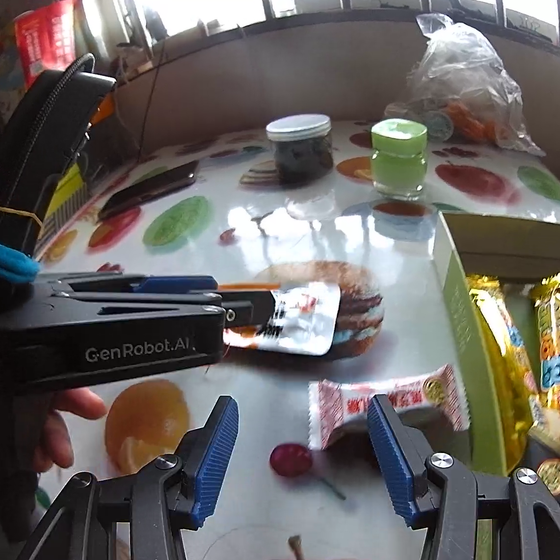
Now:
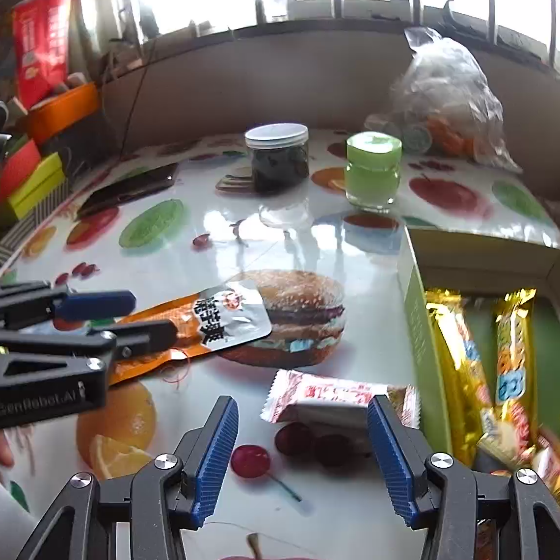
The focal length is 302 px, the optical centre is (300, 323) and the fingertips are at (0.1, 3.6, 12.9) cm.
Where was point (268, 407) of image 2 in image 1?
[312, 403]
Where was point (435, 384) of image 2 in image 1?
[482, 372]
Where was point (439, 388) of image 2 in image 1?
[487, 375]
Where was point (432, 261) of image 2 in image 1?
[468, 246]
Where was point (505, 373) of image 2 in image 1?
[548, 358]
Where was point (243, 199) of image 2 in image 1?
[268, 192]
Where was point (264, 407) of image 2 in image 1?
[307, 402]
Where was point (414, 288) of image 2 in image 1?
[454, 274]
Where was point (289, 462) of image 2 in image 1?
[332, 459]
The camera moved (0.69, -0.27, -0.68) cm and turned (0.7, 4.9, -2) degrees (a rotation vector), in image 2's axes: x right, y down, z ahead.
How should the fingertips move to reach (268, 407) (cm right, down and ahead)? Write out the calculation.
Match in image 1: (312, 403)
Lens distortion: small
With the camera's turn undone = (312, 403) rotated by (-0.7, -4.9, 2) degrees = (283, 407)
Parallax in x = 283 - 268 = 15 px
Pixels from centre = 283 - 300 = -17 px
Depth = (focal length · move right - pixels from centre · move ahead) / parallax = (302 · 0.69 - (-17) · (-0.68)) / 15 = (208.38 - 11.56) / 15 = 196.82 / 15 = 13.1 cm
Right of the camera = (x - centre x) · depth / focal length = (268 - 300) · 13.1 / 302 = -1.4 cm
Down from the camera = (y - centre y) · depth / focal length = (407 - 323) · 13.1 / 302 = 3.6 cm
Offset = (right, down, depth) - fingertips = (-1.4, 3.6, 13.1) - (0.1, 3.6, 12.9) = (-1.5, 0.0, 0.2) cm
Between the fingers? yes
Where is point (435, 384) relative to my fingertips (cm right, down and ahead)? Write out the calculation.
Match in image 1: (482, 372)
Lens distortion: too large to triangulate
Depth by eye ≈ 12.4 cm
Right of the camera ≈ 6.0 cm
Down from the camera ≈ 2.7 cm
Offset = (right, down, depth) - fingertips = (6.0, 2.7, 12.4) - (0.1, 3.6, 12.9) = (5.9, -0.9, -0.5) cm
Between the fingers? no
